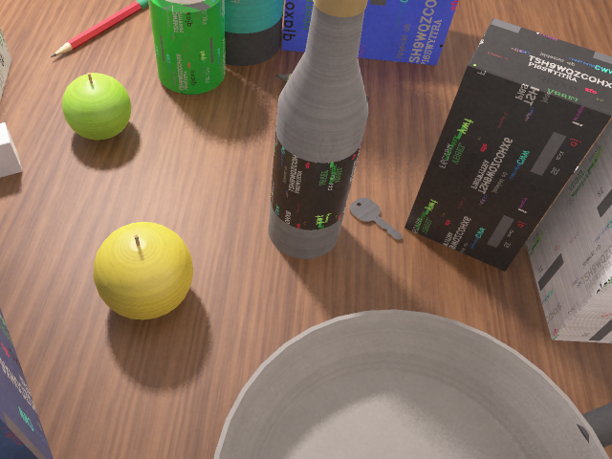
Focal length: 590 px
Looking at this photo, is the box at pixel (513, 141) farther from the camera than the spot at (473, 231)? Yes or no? No.
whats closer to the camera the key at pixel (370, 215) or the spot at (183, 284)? spot at (183, 284)
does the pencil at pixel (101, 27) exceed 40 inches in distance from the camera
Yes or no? No.
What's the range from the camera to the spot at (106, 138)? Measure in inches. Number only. 20.7
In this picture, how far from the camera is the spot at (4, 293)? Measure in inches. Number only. 17.2
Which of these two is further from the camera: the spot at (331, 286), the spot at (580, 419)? spot at (331, 286)
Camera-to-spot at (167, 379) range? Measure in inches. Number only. 16.2
